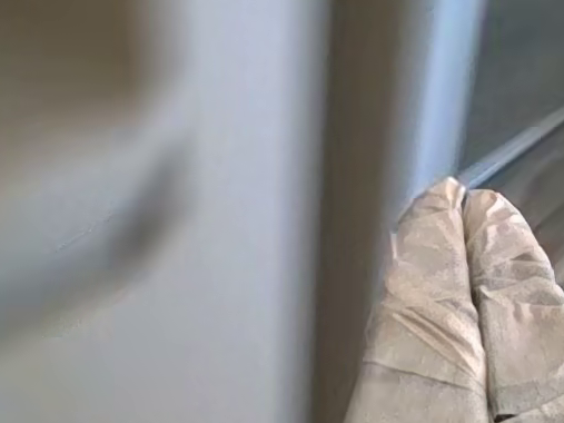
Between pixel 322,251 and pixel 550,118, the nearer to the camera turns out to be pixel 322,251.
Between pixel 327,196 and pixel 517,16, the nearer to the camera turns out to be pixel 327,196.
The segment joining pixel 322,251 and pixel 327,196 has a length of 3 centimeters.
The depth of pixel 442,155 is 38 centimeters.
As the crow flies, pixel 517,16 to pixel 550,118 is 12 centimeters.
